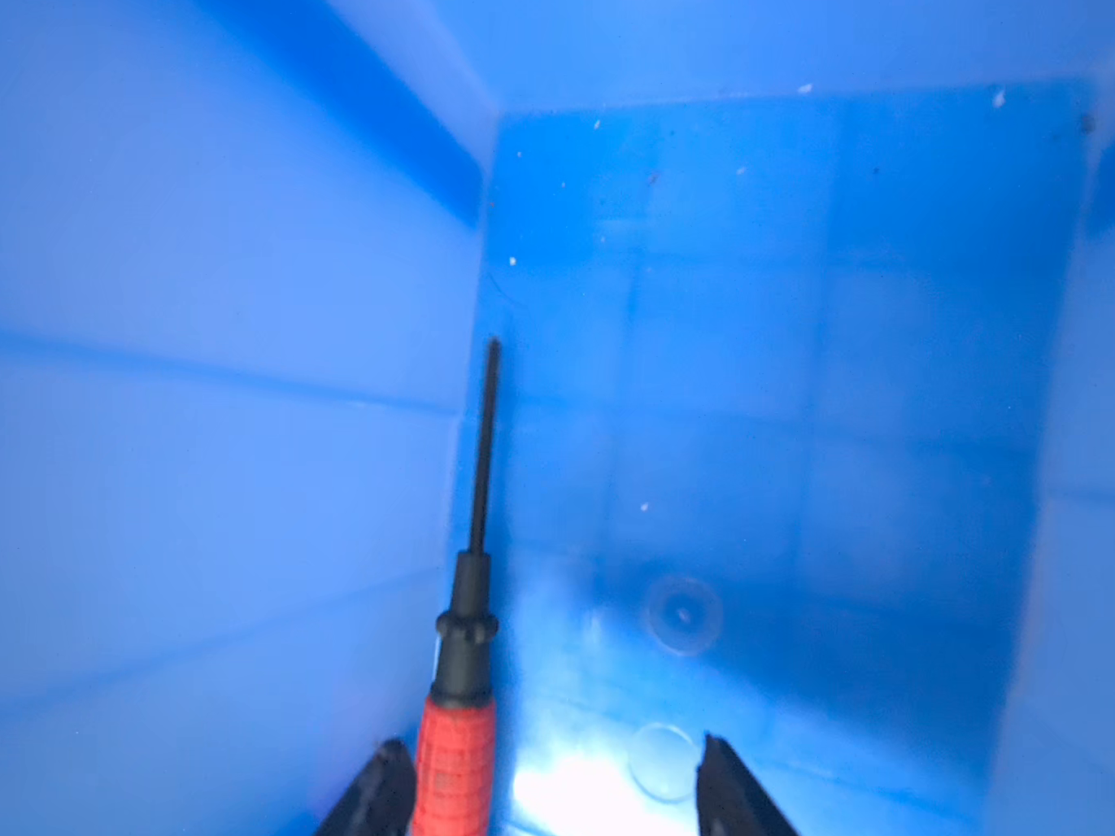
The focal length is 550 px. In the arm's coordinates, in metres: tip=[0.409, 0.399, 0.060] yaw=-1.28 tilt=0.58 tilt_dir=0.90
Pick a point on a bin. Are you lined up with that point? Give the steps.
Bin: at (889, 237)
Spot straight below the gripper: (612, 665)
Offset right in the picture ≈ 0.061 m
Offset up in the picture ≈ 0.091 m
Picture right, in the arm's axes = (cos(yaw), sin(yaw)) = (cos(-1.28), sin(-1.28)) = (0.287, -0.958)
Picture up, in the arm's axes = (-sin(yaw), cos(yaw)) = (0.958, 0.287)
Move = offset right × picture right + offset up × picture up = 0.061 × (0.287, -0.958) + 0.091 × (0.958, 0.287) = (0.105, -0.032) m
Target = tip + move = (0.409, 0.399) + (0.105, -0.032) = (0.514, 0.367) m
Length of the move = √(0.105² + (-0.032)²) = 0.110 m
Lined up (within 0.02 m)? 0.110 ≥ 0.02, so no
